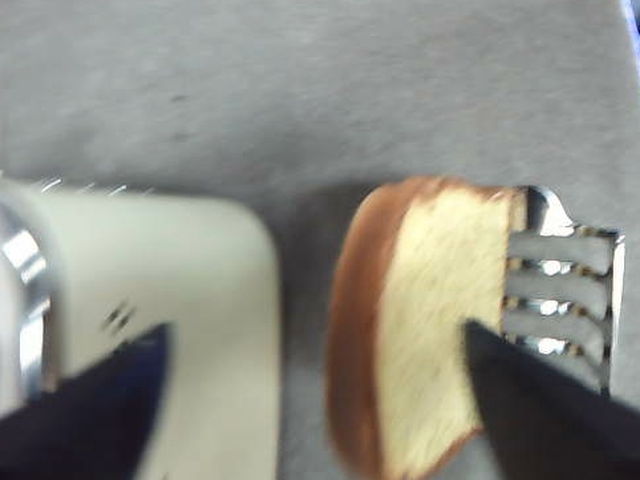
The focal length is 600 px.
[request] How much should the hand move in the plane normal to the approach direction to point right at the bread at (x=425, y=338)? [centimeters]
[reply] 3.9 right and 4.5 down
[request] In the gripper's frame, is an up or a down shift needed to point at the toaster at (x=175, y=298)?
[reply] down
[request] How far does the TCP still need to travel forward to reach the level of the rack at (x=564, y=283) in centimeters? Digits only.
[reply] 14.9
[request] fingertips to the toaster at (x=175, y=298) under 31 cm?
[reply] yes
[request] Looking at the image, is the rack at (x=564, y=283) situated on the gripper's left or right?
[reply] right
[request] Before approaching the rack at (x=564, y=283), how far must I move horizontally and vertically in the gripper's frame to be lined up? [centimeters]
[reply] 12.1 right and 6.1 down
